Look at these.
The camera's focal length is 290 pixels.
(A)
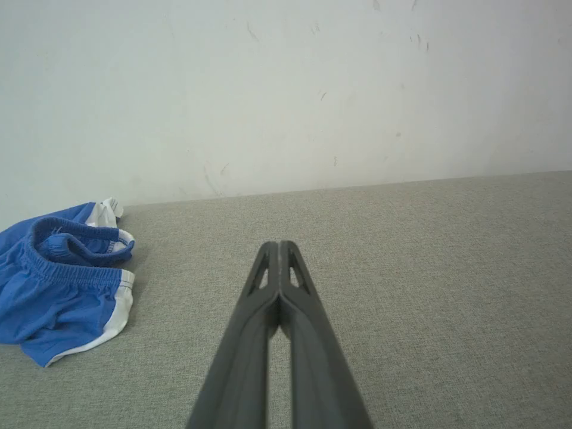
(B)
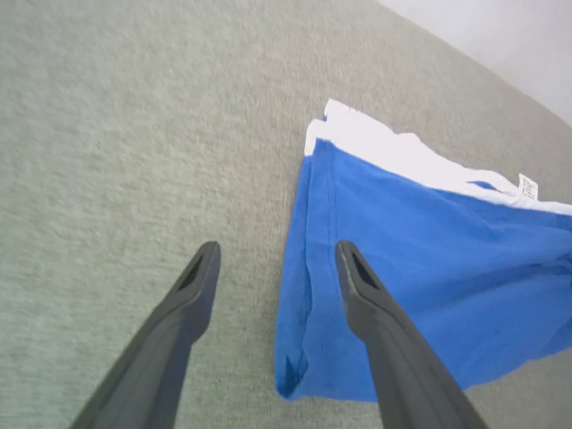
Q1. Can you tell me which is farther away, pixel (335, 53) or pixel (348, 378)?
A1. Pixel (335, 53).

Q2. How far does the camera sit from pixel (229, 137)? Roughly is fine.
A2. 173 mm.

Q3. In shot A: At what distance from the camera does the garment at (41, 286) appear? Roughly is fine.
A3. 241 mm.

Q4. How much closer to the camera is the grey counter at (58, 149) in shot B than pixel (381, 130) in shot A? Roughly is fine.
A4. 433 mm.

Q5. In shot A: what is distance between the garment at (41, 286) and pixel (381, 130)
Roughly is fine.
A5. 556 mm.

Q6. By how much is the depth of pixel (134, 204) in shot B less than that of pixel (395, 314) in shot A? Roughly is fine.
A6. 113 mm.

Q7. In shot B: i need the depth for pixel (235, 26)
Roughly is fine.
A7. 205 mm.

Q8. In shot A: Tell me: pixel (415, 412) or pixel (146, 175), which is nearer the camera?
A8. Pixel (415, 412).

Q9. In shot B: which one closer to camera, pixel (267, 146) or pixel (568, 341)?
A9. Pixel (267, 146).

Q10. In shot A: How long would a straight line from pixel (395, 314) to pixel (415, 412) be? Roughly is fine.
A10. 76 mm.

